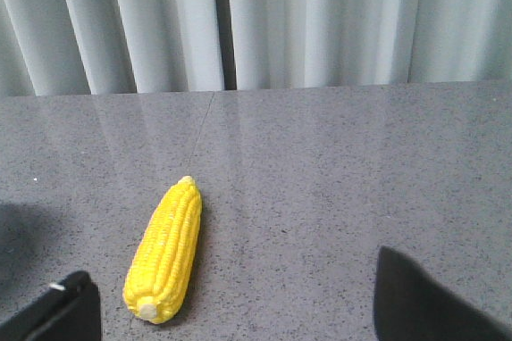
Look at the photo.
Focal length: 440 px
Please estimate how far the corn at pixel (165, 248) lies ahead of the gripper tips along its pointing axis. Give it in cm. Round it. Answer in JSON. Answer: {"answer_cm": 22}
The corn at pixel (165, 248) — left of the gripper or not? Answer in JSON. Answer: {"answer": true}
